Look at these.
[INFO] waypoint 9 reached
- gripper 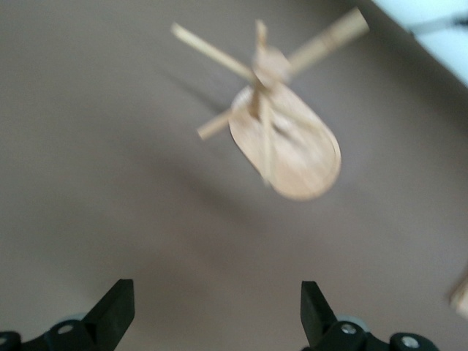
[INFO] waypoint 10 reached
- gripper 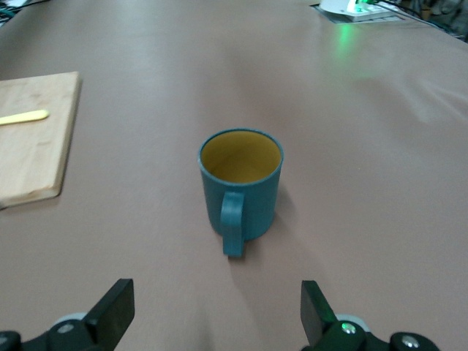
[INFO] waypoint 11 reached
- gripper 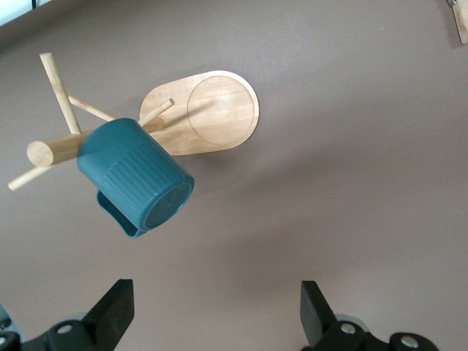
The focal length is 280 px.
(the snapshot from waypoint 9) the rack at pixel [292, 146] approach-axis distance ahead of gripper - 325 millimeters
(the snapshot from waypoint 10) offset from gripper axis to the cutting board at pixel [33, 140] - left: 285 millimeters and up: 97 millimeters
